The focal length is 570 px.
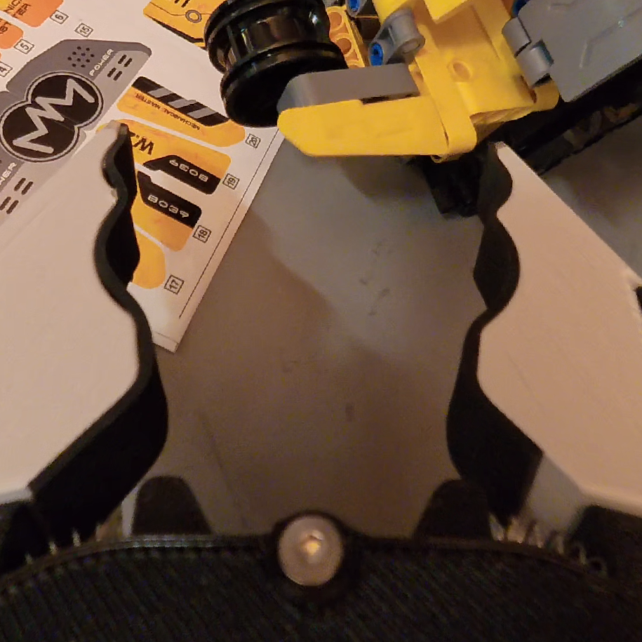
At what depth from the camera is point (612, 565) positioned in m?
0.062

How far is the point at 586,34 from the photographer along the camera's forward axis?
105 millimetres

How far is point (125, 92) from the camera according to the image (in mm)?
170

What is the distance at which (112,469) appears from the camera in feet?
0.236

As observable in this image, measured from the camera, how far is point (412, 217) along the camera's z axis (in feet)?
0.655

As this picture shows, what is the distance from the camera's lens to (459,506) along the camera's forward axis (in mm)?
66

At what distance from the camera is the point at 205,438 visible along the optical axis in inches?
6.20

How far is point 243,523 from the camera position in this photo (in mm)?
157
